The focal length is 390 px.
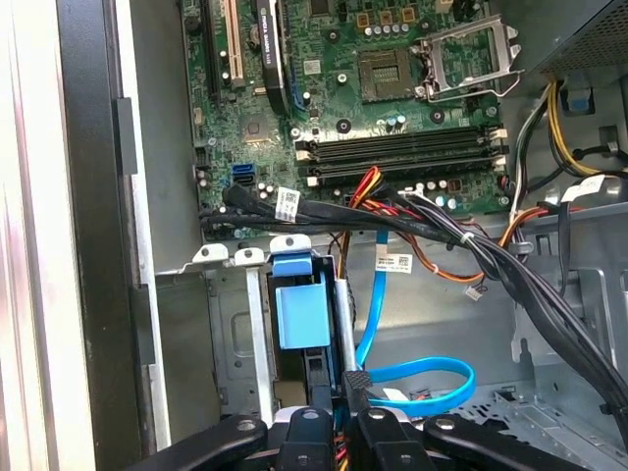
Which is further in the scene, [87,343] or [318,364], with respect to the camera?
[318,364]

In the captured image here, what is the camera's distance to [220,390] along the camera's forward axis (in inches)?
12.27

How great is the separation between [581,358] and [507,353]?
0.133m

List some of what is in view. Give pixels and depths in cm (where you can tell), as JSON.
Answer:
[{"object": "low grey metal cage", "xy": [235, 339], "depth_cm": 31.6}, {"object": "flat blue disk wire", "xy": [453, 397]}]

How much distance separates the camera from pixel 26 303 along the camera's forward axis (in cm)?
14.7

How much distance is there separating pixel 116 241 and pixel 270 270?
6.2 cm

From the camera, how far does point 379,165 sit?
0.987 ft

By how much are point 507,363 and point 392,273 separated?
0.120 meters

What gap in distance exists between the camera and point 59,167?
5.88 inches

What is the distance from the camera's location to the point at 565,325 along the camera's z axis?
7.93 inches

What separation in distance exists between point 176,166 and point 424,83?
0.201 m

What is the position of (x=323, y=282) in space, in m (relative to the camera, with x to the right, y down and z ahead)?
(0.005, 0.018, 0.168)

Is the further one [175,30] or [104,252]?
[175,30]

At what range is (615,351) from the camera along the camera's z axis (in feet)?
0.702

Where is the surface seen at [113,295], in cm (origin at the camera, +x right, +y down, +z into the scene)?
(-7.6, 2.1, 14.8)

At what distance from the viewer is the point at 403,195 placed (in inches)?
11.11

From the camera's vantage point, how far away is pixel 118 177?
151 millimetres

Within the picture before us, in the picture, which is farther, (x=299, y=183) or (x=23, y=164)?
(x=299, y=183)
